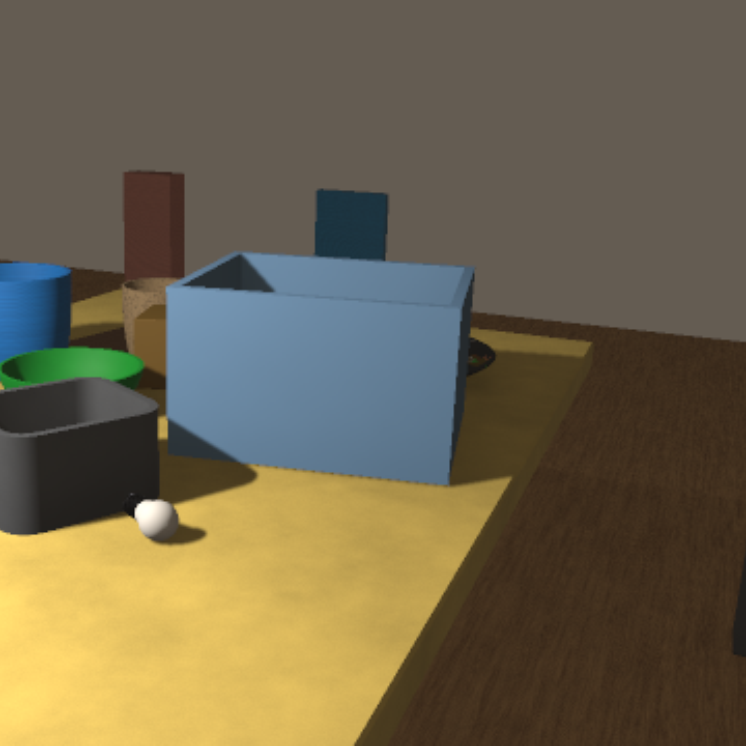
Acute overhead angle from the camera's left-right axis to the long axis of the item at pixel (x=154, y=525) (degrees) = 47
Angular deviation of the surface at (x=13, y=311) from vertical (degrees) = 2
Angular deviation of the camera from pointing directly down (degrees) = 74
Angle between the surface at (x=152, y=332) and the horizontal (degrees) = 90
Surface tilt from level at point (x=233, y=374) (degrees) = 90
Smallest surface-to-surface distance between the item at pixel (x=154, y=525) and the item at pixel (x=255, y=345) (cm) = 10
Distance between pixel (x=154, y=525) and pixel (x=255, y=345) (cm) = 15
